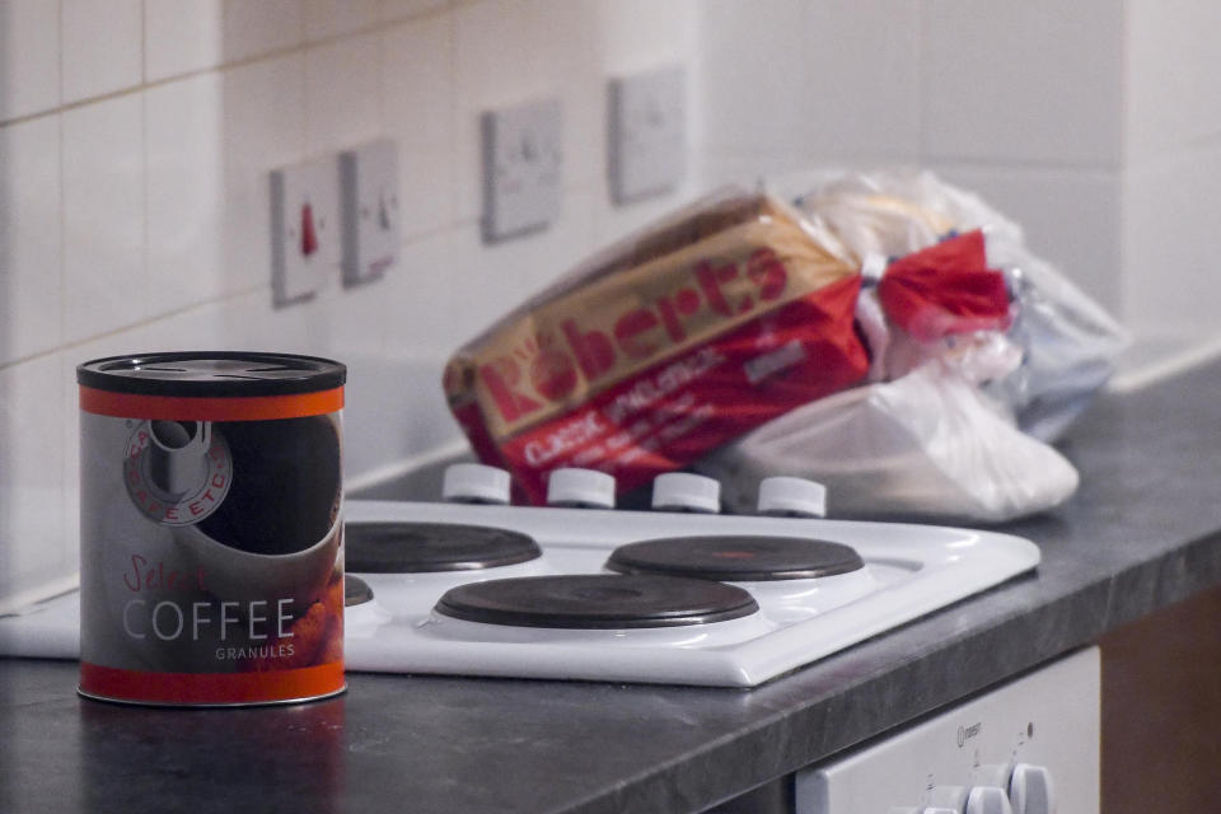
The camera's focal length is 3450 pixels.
Is the breadth of the coffee tin seen at 211,529 smaller than 0.06 m? True or false?
Answer: false
checking depth order, the coffee tin seen at 211,529 or the red bread bag packaging seen at 665,346 nearer the camera?
Answer: the coffee tin
larger object among the black electric hob ring seen at 595,602 and the black plastic lid of tin seen at 211,374?
Answer: the black electric hob ring
Depth to the black plastic lid of tin seen at 211,374, please. A rough figure will do.
Answer: about 1.7 m
In this picture, how far from the camera is the white wall tile seen at 104,218? A rough figure will do.
Answer: about 2.1 m
